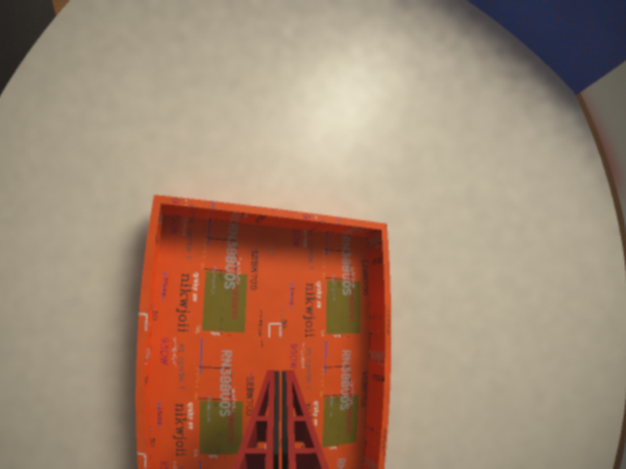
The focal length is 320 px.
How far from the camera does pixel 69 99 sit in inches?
5.53

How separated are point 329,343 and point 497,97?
13.67 inches

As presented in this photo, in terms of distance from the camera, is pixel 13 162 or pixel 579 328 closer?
pixel 13 162

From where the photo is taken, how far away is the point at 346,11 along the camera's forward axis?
25.5cm

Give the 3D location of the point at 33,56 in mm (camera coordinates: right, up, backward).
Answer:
(-190, 127, -135)

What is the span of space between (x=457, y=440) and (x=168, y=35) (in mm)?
349

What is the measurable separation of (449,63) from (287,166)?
0.249 metres

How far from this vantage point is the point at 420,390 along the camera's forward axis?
175 millimetres

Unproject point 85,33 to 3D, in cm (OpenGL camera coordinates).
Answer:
(-15.8, 14.7, -15.4)

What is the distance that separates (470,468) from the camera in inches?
6.89

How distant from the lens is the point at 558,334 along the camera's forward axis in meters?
0.252

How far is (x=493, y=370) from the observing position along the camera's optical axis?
0.203 meters

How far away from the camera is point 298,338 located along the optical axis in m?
0.154

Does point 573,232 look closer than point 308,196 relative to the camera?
No

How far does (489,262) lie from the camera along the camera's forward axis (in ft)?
0.746

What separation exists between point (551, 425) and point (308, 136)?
357mm

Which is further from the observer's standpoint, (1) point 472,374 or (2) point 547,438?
(2) point 547,438
